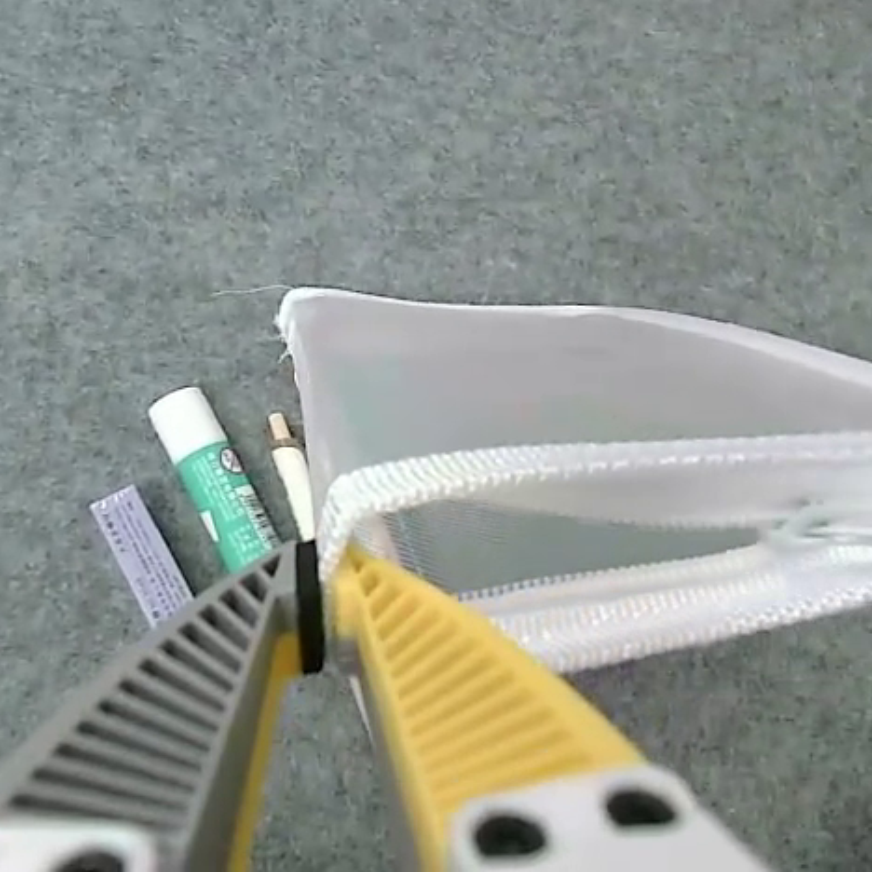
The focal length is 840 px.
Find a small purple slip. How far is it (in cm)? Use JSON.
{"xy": [142, 558], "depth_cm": 26.5}
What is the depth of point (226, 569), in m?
0.28
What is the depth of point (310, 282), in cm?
32.2
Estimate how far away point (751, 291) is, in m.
0.37
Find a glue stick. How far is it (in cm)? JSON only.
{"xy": [217, 487], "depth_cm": 27.4}
